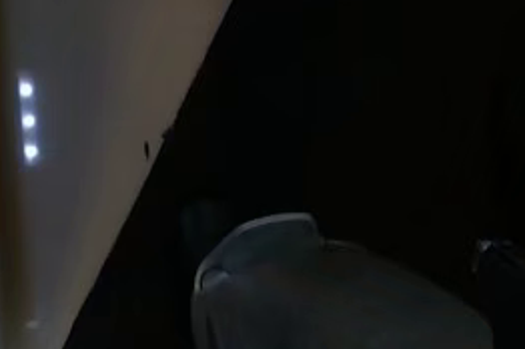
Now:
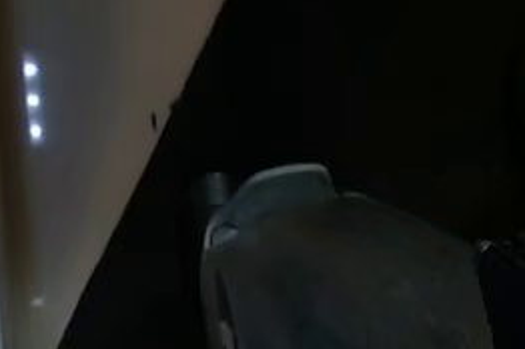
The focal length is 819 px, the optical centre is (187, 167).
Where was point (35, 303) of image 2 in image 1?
[29, 326]
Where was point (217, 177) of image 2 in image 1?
[208, 205]
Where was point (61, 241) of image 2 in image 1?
[54, 268]
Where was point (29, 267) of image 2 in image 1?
[23, 293]
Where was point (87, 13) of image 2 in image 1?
[80, 42]
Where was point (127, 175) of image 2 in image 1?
[120, 202]
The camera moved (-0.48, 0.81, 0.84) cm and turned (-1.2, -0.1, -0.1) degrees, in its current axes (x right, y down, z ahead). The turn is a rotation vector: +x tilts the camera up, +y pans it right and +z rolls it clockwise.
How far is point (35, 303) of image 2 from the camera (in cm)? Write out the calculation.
Same point in image 1: (29, 326)
Lens distortion: small
Without the rotation = (29, 326) rotated by (1.2, 0.1, 0.1) degrees = (31, 308)
Shift in y = 308 − 303 = 5 px, too small to triangulate
Depth by eye ≈ 67.5 cm
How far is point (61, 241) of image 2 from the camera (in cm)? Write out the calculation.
Same point in image 1: (54, 268)
Lens distortion: small
Without the rotation = (54, 268) rotated by (1.2, 0.1, 0.1) degrees = (56, 250)
Shift in y = 250 − 241 = 9 px, too small to triangulate
Depth by eye ≈ 67.2 cm
